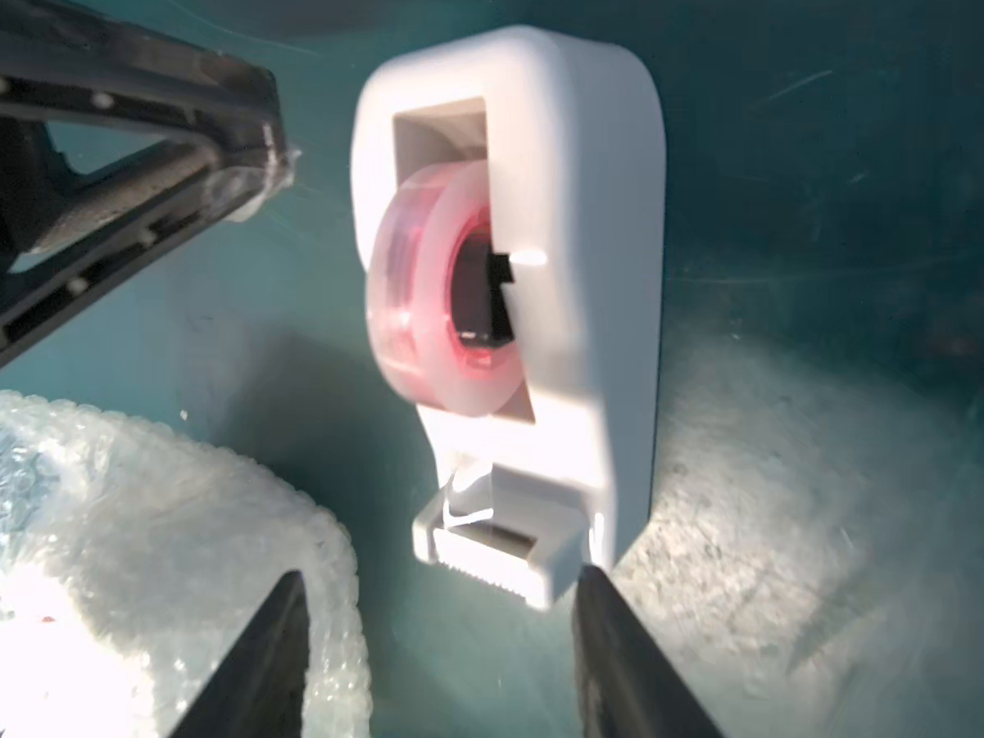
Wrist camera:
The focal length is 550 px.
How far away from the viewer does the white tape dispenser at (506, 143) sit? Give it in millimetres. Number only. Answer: 102
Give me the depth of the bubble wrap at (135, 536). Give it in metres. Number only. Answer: 0.191
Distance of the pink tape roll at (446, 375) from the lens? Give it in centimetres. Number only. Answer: 10.8
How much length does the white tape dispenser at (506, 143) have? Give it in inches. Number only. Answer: 4.2
